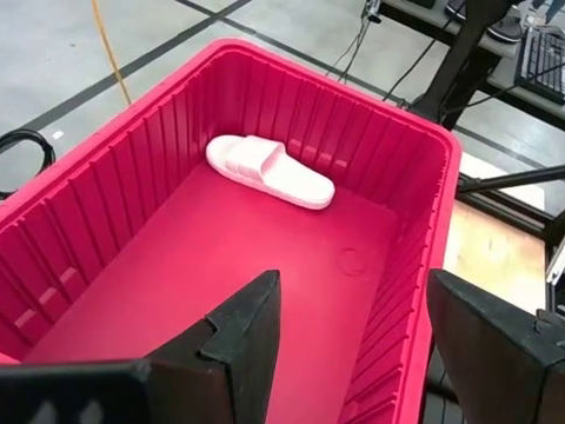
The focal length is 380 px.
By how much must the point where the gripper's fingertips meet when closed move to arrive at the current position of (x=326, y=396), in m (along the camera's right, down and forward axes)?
(0.037, 0.222, 0.385)

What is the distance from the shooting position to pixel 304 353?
0.525m

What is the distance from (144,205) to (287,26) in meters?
2.693

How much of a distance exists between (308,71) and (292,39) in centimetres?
237.2

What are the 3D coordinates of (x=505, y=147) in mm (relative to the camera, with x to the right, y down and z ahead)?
(1545, -445, 2488)

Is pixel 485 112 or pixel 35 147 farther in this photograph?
pixel 485 112

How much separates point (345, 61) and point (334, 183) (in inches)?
89.36

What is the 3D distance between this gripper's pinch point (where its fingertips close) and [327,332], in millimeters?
469

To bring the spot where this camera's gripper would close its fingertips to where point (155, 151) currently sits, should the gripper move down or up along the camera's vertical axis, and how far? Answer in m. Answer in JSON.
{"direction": "up", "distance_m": 0.105}

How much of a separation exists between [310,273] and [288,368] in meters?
0.149

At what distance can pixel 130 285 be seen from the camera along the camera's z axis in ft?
1.782

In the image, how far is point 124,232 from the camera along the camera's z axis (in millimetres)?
561

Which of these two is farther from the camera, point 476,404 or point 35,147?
point 35,147

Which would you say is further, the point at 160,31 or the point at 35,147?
the point at 160,31

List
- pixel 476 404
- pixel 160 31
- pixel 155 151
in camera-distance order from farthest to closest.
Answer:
pixel 160 31
pixel 155 151
pixel 476 404

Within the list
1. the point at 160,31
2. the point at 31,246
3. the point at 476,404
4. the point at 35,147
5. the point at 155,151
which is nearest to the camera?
the point at 476,404

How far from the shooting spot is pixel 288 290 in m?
0.581

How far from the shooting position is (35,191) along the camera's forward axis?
0.396 metres

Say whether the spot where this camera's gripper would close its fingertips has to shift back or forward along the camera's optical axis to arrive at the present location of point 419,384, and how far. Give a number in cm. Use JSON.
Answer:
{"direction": "forward", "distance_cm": 23.2}

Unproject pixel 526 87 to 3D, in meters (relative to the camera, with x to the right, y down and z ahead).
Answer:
(0.726, -0.370, 1.061)

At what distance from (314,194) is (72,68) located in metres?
2.019

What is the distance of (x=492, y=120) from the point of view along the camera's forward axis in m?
2.664

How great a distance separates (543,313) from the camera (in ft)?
2.133

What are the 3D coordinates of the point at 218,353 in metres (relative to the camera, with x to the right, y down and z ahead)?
(-0.010, 0.023, 0.062)

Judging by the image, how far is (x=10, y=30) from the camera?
7.377 ft

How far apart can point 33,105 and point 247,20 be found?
1.562 metres

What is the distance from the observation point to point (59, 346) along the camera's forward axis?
476 millimetres
